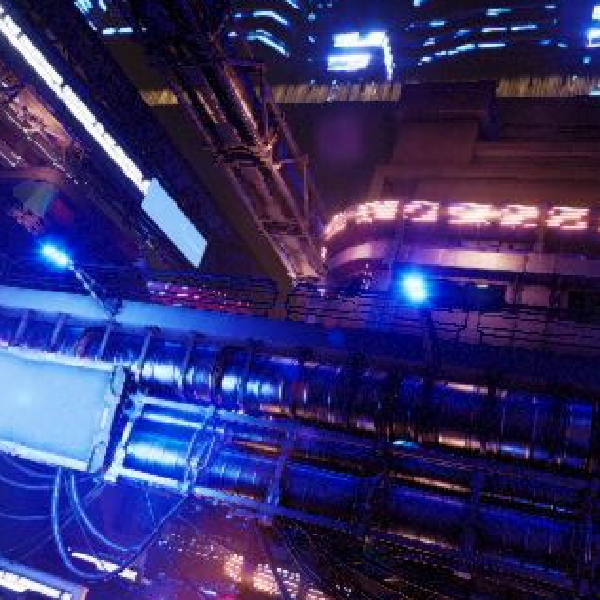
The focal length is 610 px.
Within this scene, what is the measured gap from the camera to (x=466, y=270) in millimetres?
21583

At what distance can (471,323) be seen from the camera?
20.4 m

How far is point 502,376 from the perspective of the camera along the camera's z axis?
14301 mm

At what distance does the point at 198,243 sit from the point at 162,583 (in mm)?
39558

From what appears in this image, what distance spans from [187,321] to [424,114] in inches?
620

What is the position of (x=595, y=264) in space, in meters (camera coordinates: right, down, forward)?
(9.79, -1.09, 19.99)

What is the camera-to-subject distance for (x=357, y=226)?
946 inches

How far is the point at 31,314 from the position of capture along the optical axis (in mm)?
20566

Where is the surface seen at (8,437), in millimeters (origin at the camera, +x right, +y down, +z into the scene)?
(-8733, 4203, 18214)

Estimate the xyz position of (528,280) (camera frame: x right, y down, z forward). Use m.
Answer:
(7.85, -0.61, 20.71)

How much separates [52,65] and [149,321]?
44.3 metres

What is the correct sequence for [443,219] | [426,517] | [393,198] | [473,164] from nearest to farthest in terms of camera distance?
[426,517]
[443,219]
[473,164]
[393,198]

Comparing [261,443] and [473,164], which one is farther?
[473,164]

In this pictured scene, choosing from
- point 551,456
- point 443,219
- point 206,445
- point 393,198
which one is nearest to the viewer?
point 551,456

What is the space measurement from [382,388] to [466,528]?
389 centimetres

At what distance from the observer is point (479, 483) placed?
14.0 metres

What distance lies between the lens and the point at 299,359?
642 inches

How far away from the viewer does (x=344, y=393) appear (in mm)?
15618

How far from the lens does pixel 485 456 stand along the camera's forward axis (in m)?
14.2

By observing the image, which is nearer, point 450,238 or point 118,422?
point 118,422

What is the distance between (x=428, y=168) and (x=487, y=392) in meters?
13.7

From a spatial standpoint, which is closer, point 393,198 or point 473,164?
point 473,164

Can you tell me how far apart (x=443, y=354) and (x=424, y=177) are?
12836mm
